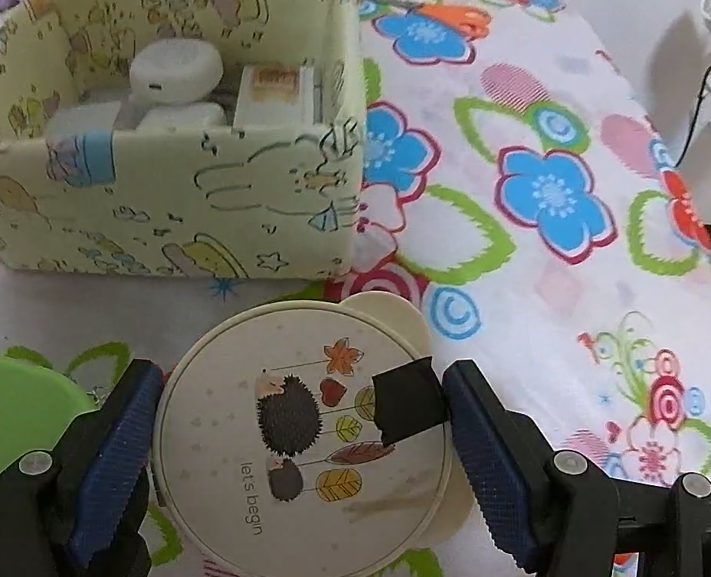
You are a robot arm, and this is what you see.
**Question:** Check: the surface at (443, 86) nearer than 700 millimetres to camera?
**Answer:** Yes

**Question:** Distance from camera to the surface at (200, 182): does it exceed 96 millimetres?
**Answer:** Yes

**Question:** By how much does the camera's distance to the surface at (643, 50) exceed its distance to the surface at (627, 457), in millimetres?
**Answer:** ~397 millimetres

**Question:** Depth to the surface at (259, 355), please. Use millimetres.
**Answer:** ~116 millimetres

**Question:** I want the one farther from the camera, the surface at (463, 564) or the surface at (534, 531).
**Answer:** The surface at (463, 564)

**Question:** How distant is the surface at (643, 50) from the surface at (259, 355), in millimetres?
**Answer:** ~793 millimetres

